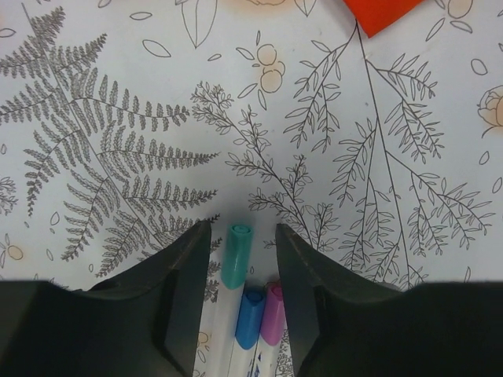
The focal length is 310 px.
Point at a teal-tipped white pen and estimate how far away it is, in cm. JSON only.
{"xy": [240, 235], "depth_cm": 14.6}
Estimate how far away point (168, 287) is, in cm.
7.4
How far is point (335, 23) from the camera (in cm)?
12.2
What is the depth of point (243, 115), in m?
0.135
